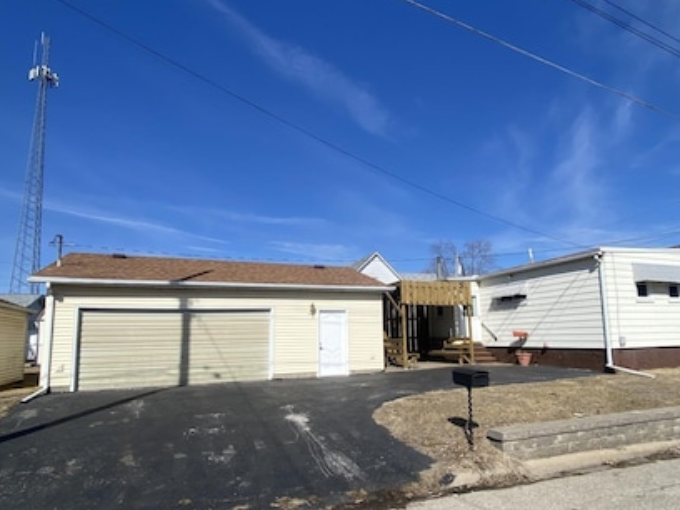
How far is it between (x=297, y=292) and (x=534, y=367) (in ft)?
26.9

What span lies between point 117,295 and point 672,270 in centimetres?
1668

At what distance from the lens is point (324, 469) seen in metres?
5.76

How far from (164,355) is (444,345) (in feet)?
35.7

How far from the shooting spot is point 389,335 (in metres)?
19.4

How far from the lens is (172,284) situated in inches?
524

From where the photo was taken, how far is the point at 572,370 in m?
14.3

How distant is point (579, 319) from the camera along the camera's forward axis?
49.1ft

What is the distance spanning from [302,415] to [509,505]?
15.2 ft

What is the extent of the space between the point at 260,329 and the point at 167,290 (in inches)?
110

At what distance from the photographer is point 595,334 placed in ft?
46.9

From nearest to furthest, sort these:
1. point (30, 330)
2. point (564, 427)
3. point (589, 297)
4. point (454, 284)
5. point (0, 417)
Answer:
1. point (564, 427)
2. point (0, 417)
3. point (589, 297)
4. point (454, 284)
5. point (30, 330)

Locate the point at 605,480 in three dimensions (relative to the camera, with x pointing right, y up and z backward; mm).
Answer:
(3024, -2584, -5242)

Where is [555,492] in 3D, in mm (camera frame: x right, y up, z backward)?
(2285, -2528, -4888)

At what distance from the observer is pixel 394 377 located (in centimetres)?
1349

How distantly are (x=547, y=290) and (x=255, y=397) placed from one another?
10.9m

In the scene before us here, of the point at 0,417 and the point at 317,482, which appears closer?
the point at 317,482

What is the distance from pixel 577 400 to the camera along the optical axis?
8.80 m

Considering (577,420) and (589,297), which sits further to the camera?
(589,297)

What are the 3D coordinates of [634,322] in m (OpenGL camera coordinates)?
(8.96, -2.11, -14.30)

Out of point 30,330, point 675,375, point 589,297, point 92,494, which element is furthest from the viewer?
point 30,330

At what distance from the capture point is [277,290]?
1453cm

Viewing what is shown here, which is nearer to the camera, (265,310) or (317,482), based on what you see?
(317,482)
